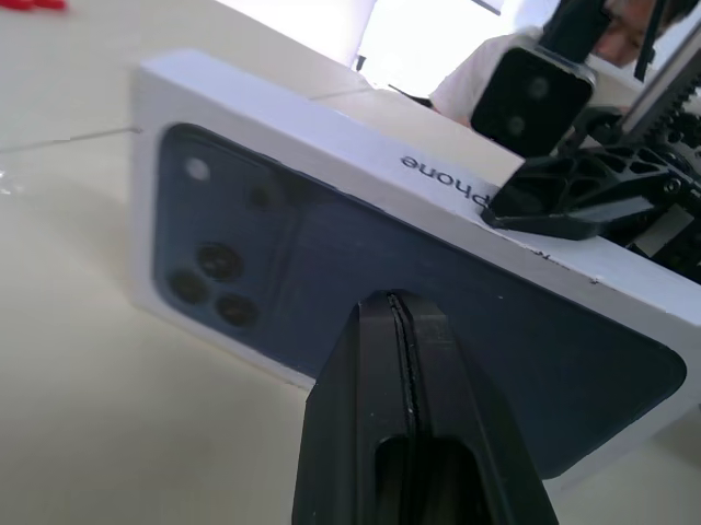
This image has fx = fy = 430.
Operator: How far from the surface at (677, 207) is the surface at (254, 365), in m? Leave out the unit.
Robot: 0.149
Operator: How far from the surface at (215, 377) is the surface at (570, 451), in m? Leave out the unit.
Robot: 0.120
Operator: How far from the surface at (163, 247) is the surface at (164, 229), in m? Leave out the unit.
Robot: 0.008
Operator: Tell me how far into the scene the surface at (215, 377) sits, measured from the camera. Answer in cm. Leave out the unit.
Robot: 14.8
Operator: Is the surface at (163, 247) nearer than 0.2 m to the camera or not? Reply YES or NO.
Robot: YES.
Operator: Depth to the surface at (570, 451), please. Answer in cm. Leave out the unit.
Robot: 13.9
